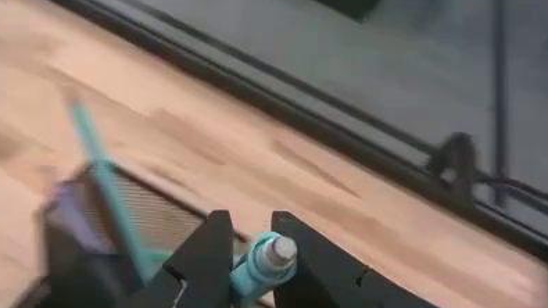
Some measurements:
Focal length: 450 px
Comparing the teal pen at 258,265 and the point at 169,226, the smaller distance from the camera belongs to the teal pen at 258,265.
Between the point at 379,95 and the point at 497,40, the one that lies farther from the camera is the point at 497,40.
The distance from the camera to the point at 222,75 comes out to 0.50 m.
